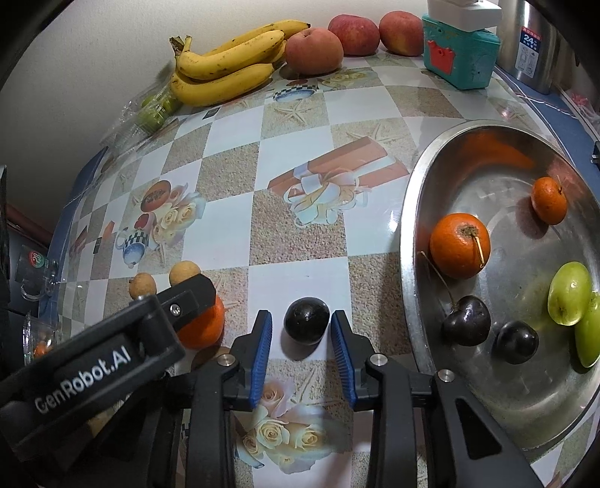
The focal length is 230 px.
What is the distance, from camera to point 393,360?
0.077m

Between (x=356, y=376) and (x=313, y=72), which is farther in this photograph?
(x=313, y=72)

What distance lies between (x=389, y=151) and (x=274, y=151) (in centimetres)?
9.7

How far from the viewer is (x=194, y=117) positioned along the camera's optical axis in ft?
0.839

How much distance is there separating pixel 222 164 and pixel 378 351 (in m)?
0.203

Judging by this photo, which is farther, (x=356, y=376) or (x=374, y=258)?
(x=374, y=258)

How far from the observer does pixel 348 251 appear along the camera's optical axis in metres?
0.141

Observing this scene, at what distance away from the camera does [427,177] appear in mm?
108

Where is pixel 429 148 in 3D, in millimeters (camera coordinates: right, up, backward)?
(80, 67, -112)

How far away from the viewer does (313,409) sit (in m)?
0.115

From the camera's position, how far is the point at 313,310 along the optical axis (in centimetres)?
11.6

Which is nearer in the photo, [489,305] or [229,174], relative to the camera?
[489,305]

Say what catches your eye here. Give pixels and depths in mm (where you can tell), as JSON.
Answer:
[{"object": "steel tray", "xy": [413, 210], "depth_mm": 104}, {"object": "dark cherry", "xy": [306, 320], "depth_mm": 114}, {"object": "teal box", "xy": [459, 56]}, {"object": "steel canister", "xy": [532, 41]}]

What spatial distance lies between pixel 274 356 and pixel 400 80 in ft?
0.964

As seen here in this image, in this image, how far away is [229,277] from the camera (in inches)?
6.20

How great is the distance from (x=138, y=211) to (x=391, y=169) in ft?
0.875

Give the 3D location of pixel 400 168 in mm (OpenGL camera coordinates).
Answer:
(74, 66, -148)

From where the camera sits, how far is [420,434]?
0.305ft
